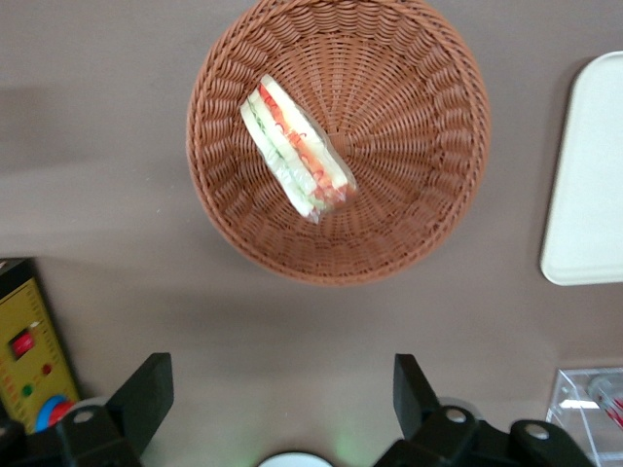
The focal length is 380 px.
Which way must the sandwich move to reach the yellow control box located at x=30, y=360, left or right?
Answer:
left
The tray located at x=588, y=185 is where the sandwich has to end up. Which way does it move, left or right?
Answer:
right
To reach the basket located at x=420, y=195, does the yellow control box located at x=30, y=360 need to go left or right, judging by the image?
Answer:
right
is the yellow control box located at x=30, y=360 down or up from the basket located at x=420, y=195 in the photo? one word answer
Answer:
down
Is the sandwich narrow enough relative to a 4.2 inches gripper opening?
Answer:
yep
